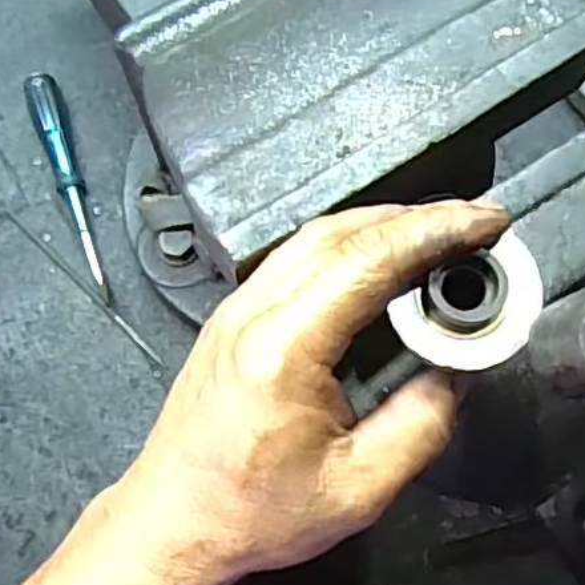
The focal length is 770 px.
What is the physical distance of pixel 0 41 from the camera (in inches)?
25.94

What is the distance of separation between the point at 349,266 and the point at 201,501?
8.9cm

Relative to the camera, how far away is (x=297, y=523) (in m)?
0.24

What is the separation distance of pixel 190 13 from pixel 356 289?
0.27 m

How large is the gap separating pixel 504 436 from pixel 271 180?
0.14 m

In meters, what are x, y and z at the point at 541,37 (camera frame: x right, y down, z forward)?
(0.107, -0.109, 0.332)

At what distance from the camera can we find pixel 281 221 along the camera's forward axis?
0.31 meters

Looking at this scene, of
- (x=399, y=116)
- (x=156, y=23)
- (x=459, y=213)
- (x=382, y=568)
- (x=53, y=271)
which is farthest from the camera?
(x=382, y=568)

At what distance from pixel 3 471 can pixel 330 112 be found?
373mm

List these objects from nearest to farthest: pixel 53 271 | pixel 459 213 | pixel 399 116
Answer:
pixel 459 213 < pixel 399 116 < pixel 53 271

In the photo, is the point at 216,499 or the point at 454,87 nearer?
the point at 216,499

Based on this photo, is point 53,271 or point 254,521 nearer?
point 254,521

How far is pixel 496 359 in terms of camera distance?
0.25 meters

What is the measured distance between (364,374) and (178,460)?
79 mm

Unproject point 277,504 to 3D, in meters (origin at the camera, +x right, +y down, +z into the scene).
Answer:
(-0.005, 0.066, 0.242)

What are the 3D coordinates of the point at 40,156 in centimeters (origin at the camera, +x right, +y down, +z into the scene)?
(-20.4, -11.0, 62.3)

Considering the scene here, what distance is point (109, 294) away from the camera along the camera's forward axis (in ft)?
1.91

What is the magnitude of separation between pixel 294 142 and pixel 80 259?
317 mm

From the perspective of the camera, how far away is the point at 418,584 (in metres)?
1.28

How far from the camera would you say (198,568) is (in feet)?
0.83

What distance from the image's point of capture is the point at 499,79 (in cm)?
32.6

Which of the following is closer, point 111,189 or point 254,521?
point 254,521

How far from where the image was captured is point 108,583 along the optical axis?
10.08 inches
